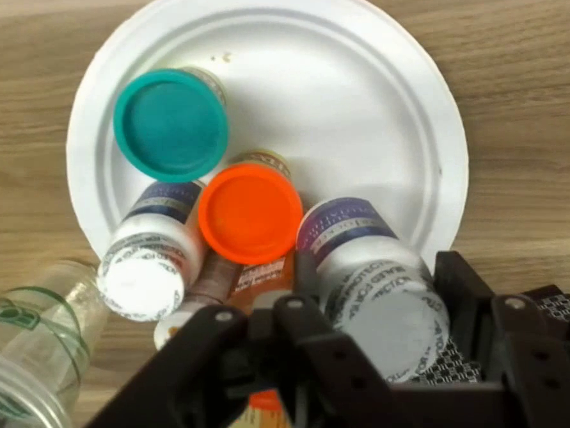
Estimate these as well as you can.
Not the pixel distance, the real one: how far is the teal-lidded tub at (171, 125) from the white bottle at (350, 228)? A rough figure will do. That's roughly 9 cm.
am i right that the white bottle at (350, 228) is further from camera than the teal-lidded tub at (171, 125) Nope
distance from camera to the orange-lidded tub at (251, 213)? A rough figure will do. Roughly 23 cm from the viewpoint.
Would point (119, 361) be more than 20 cm from the camera in this shot? Yep
Check whether the distance from the camera to point (89, 259) is below 70 cm. Yep
Say the depth of point (456, 366). A rough figure will do. About 27 cm from the camera.
Let me know how far beyond point (254, 377) point (60, 92) sits along the viewing direction. A rough figure will do. About 14 cm further away.
Is the camera more than 11 cm away from point (464, 32)? Yep
